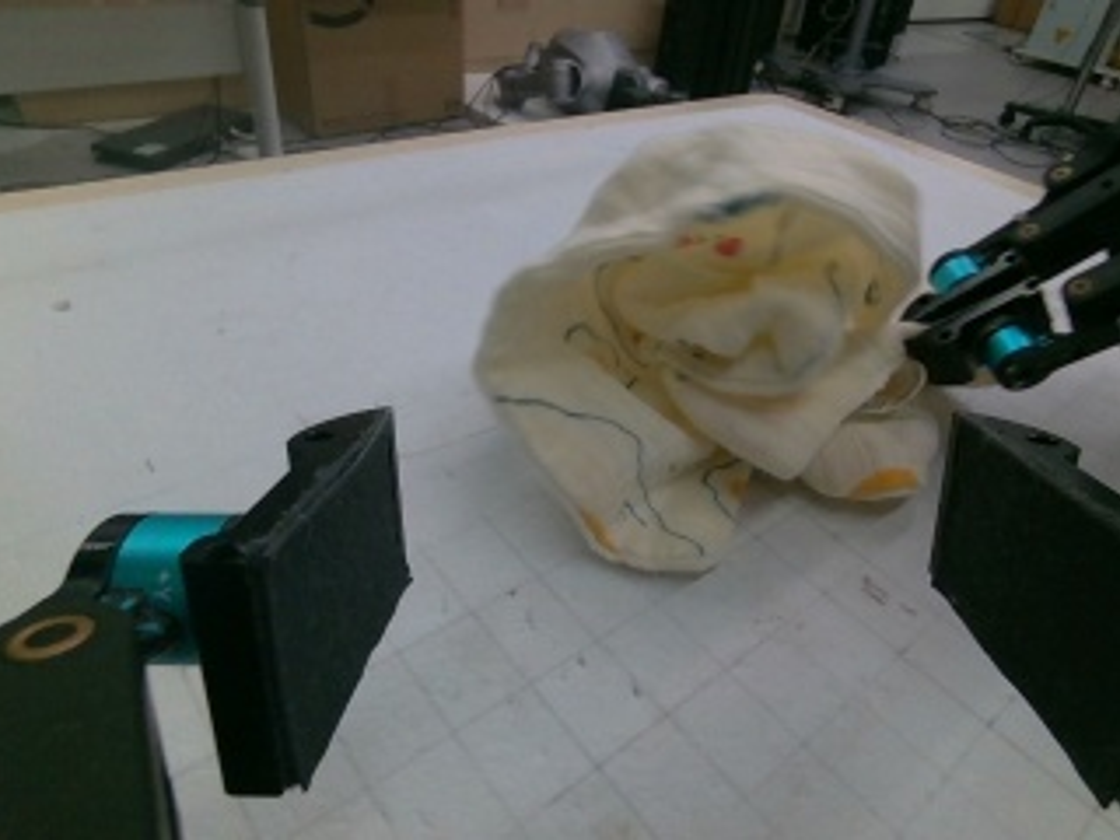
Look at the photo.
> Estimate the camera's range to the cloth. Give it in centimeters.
20.1
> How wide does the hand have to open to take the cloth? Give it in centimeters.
11.6
